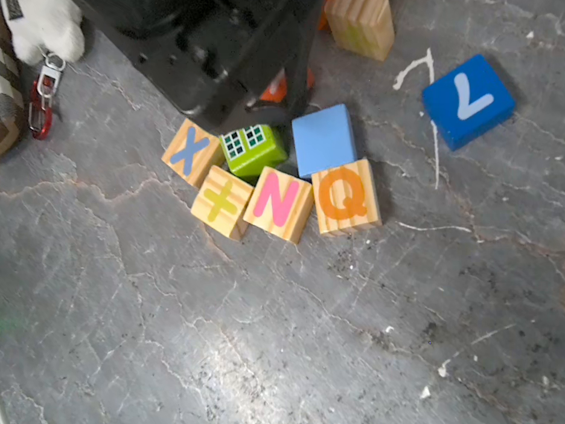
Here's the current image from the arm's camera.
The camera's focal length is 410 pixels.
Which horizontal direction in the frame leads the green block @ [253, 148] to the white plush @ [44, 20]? Left
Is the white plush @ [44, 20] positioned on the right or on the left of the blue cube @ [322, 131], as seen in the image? Left
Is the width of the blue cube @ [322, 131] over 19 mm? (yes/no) Yes
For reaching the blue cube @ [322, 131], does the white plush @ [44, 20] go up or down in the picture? Down
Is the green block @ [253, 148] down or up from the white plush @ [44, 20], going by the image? Down
